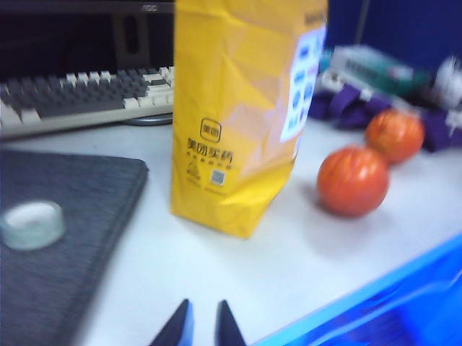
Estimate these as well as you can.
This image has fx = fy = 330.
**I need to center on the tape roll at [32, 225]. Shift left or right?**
Confirmed: left.

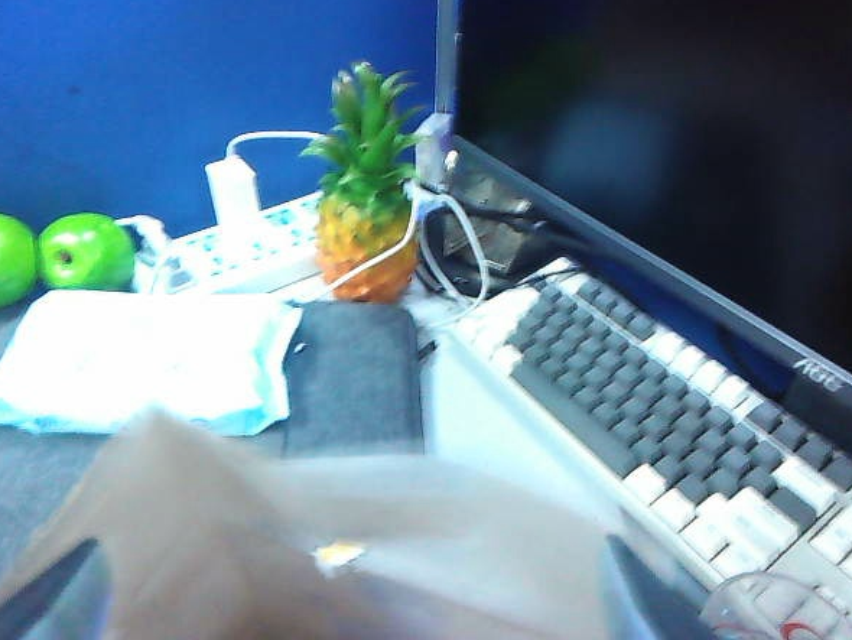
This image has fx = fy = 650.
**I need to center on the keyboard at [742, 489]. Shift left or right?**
Confirmed: right.

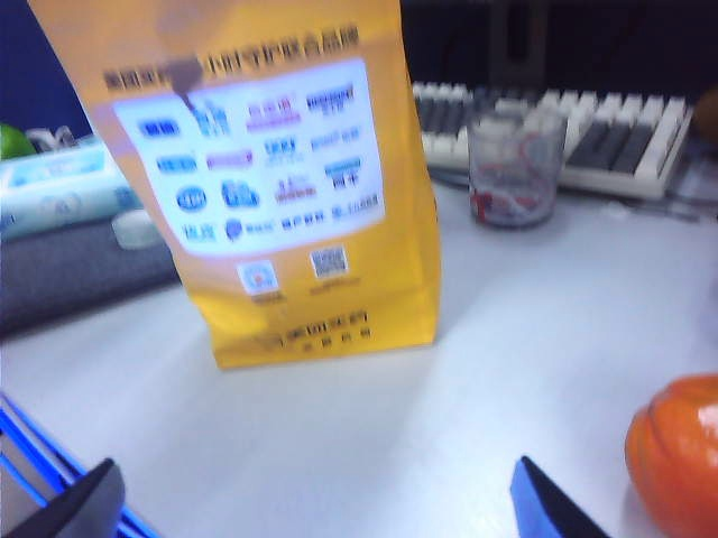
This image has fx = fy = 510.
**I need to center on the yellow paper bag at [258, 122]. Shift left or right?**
Confirmed: left.

